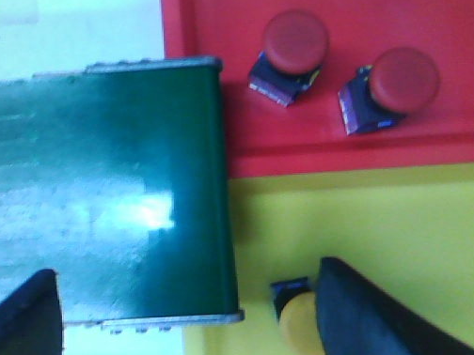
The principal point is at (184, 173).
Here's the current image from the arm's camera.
How is the red button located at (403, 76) positioned relative to the gripper's fingertips? Answer with x, y, z in centimeters, where the camera axes are x forward, y left, z up.
(14.6, -12.1, 8.6)
